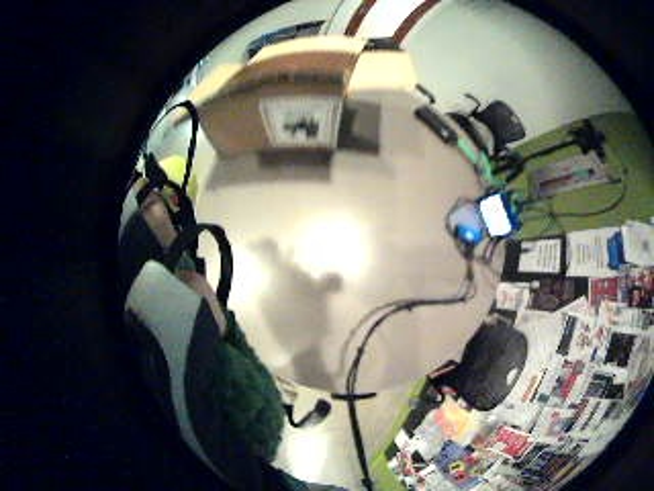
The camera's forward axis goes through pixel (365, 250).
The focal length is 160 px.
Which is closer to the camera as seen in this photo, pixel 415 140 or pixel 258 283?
pixel 258 283

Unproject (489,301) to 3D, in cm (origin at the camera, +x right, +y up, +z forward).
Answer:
(38.5, -15.9, 38.2)

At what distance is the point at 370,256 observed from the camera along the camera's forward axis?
307mm

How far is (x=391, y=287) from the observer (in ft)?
1.02

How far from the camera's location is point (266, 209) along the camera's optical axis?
0.27m

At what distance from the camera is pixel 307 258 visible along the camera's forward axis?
0.919ft

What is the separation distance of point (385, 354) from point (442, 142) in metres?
0.61

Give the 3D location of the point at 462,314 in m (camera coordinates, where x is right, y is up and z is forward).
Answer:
(0.260, -0.169, 0.352)

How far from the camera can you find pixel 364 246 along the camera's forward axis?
0.31 meters

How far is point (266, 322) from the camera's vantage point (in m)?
0.25

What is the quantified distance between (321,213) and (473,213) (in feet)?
1.33

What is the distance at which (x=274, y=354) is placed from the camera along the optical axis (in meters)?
0.25

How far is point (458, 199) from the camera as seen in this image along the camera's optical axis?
1.231 feet

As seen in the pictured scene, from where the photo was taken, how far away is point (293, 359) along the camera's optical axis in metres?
0.26

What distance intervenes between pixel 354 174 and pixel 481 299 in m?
0.48

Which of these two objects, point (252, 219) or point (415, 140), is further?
point (415, 140)

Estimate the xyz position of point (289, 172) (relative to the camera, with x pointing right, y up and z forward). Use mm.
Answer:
(-162, 166, 284)

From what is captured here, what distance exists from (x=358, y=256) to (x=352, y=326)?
0.460ft

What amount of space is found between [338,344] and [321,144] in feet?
1.29

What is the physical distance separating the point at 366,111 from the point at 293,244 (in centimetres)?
41.0

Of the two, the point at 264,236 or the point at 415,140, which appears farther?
the point at 415,140
